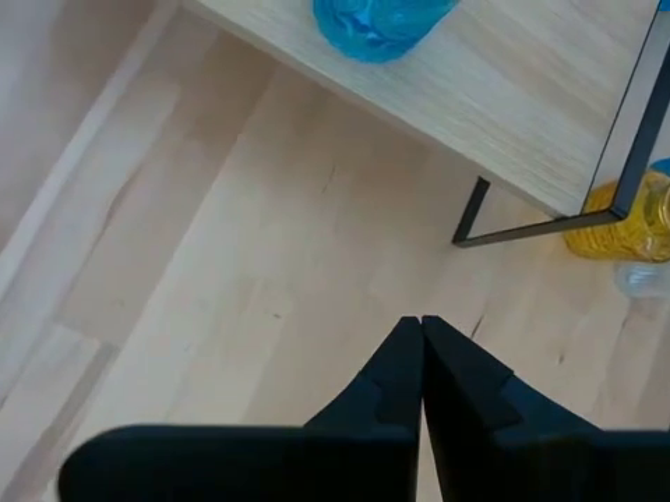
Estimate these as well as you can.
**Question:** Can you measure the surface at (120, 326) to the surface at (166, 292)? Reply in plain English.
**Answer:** The actual distance between the surface at (120, 326) and the surface at (166, 292) is close to 1.5 inches.

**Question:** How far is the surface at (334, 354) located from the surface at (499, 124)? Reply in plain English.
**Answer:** In the real scene, the surface at (334, 354) and the surface at (499, 124) are separated by 8.2 inches, point to point.

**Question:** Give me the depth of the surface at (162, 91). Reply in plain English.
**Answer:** The camera is separated from the surface at (162, 91) by 13.3 inches.

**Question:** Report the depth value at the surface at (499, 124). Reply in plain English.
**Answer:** The depth of the surface at (499, 124) is 8.8 inches.

